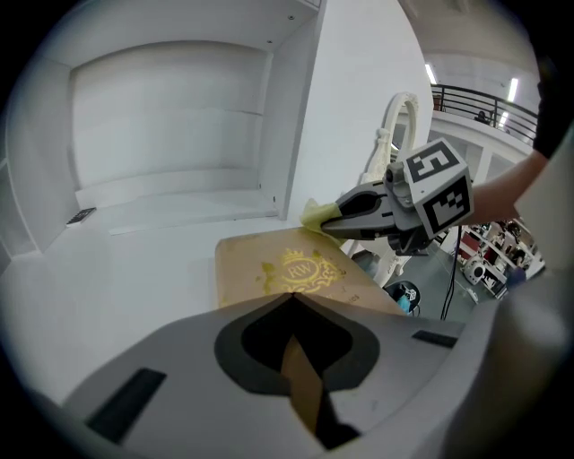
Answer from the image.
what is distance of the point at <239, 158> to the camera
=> Approx. 0.419 meters
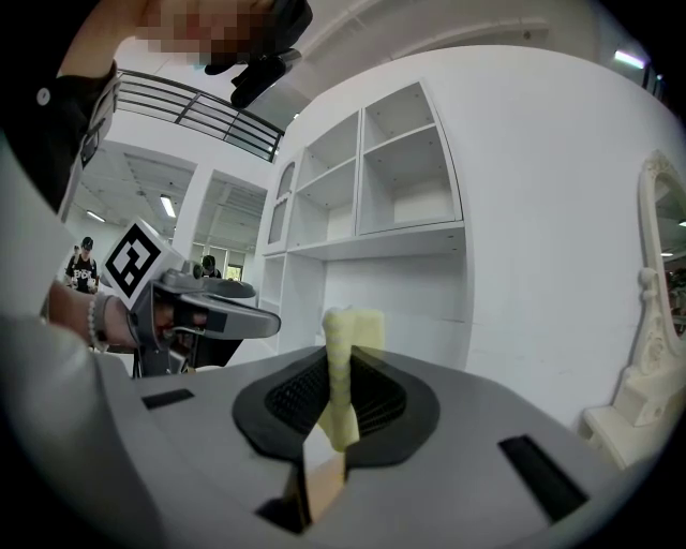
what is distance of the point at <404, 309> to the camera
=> Approx. 0.599 meters
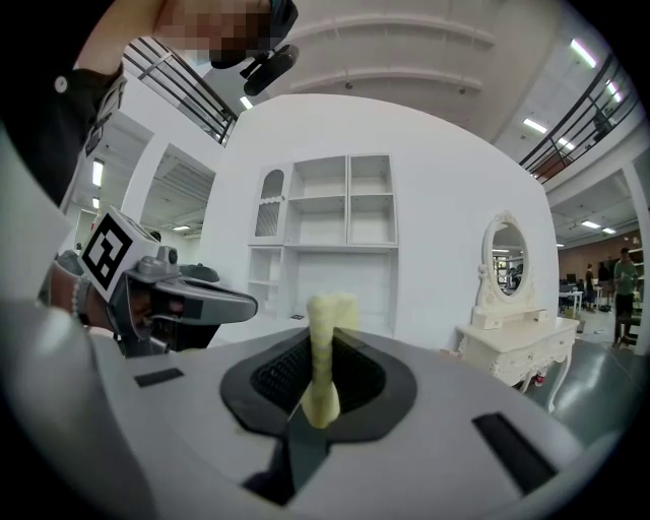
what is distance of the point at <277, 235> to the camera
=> Approx. 0.974 meters
